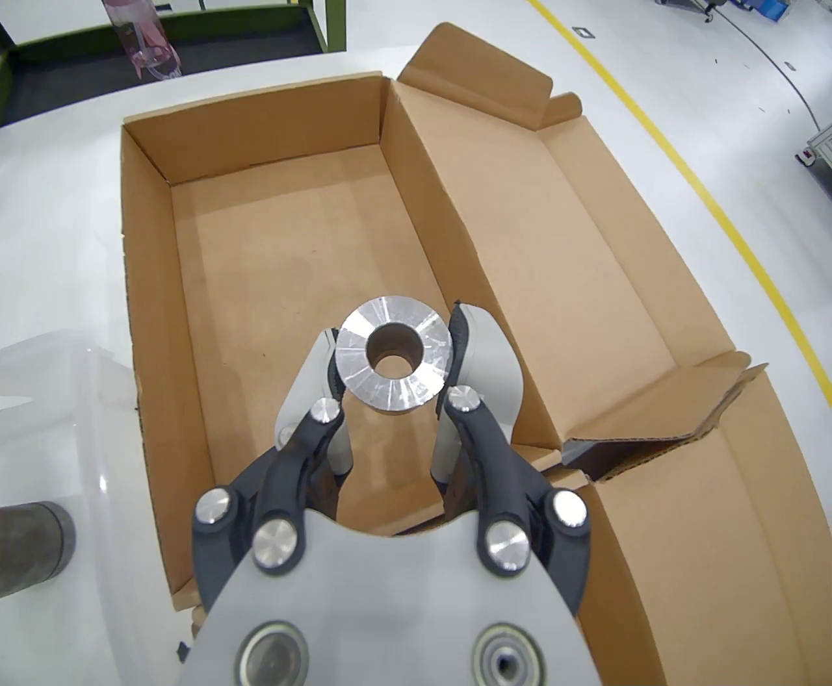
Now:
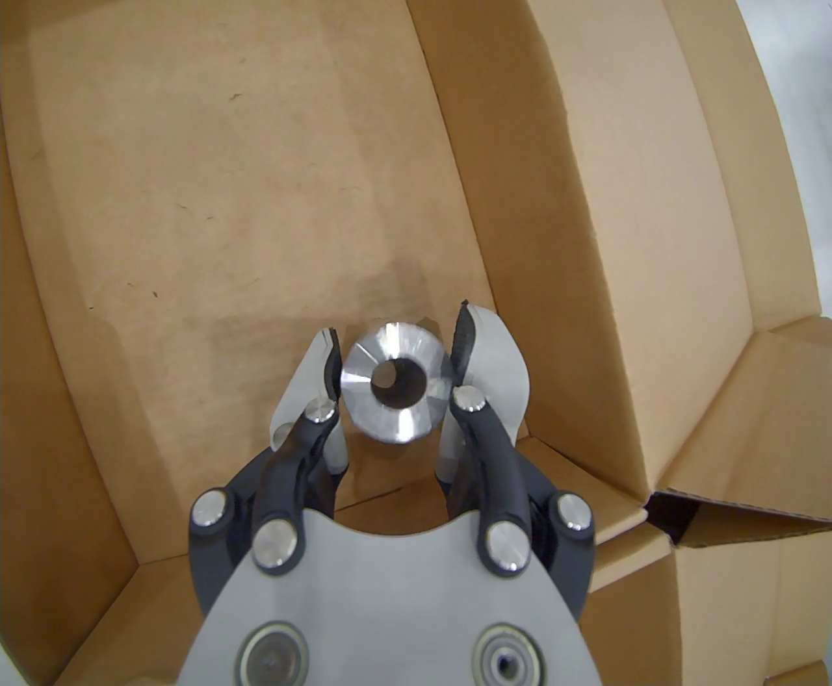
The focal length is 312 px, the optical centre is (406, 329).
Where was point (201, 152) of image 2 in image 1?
[296, 280]
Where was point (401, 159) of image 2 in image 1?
[405, 277]
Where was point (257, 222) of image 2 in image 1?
[325, 315]
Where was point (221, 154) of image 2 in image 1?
[307, 281]
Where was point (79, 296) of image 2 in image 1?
[219, 358]
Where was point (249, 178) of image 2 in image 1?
[321, 292]
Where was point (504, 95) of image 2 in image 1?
[453, 244]
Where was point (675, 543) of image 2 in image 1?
[593, 480]
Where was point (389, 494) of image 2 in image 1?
[407, 487]
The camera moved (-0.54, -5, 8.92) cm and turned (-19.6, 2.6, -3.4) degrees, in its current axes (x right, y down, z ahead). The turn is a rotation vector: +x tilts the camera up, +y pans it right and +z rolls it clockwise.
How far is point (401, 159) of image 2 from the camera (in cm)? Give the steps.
In image 1: (405, 277)
Lens distortion: small
Corrected for the turn = (405, 277) rotated by (19.6, -2.6, 3.4) degrees = (397, 155)
Shift in x = 397 - 401 = -4 px, too small to triangulate
Estimated depth: about 15.0 cm
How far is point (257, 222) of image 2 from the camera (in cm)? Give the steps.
In image 1: (325, 315)
Lens distortion: small
Corrected for the turn = (325, 315) rotated by (19.6, -2.6, 3.4) degrees = (307, 195)
Shift in x = 307 - 257 = 50 px
Pixels from centre = 307 - 406 = -99 px
Depth = (focal length * move right - pixels from centre * move ahead) / shift = (312 * (-0.54) - (-99) * 8.92) / 50 = (-168.48 - (-883.08)) / 50 = 714.6 / 50 = 14.3 cm
